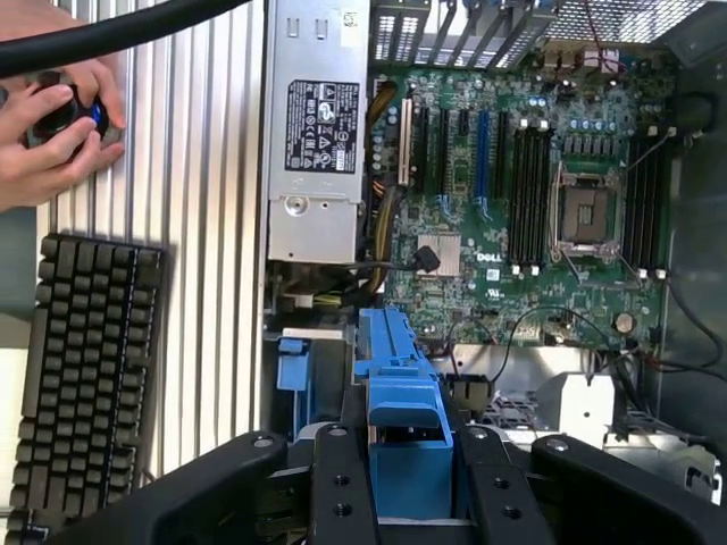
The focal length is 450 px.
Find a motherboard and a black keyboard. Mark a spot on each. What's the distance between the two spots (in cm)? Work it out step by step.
Motherboard: pixel (539, 181), depth ≈ 46.8 cm
Black keyboard: pixel (84, 426), depth ≈ 45.6 cm
Offset in the image plane ≈ 53.7 cm
Depth offset = 46.8 - 45.6 = 1.2 cm
Straight-line distance = √(offset in the image plane² + depth offset²) = √(53.7² + 1.2²) = 53.7 cm
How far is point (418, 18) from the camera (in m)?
0.37
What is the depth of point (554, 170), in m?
0.47
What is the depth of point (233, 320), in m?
0.49
